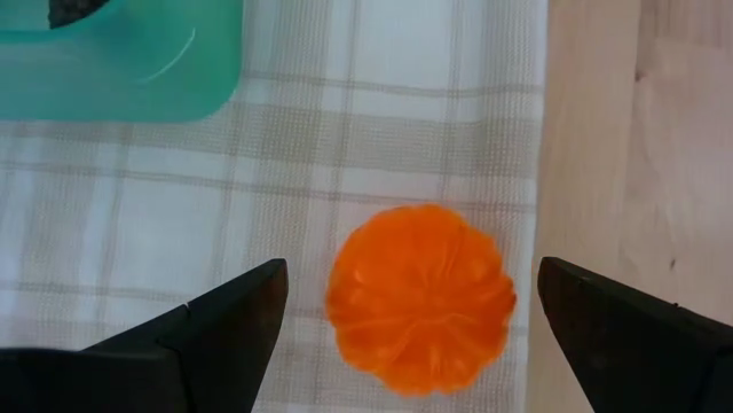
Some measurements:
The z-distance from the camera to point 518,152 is 12.1 centimeters.
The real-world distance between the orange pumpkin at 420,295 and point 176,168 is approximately 9.2 centimeters.
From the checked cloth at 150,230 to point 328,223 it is 5.9 centimeters.
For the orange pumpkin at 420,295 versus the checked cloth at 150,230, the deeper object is the checked cloth.
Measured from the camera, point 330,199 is 12.5 centimeters away.
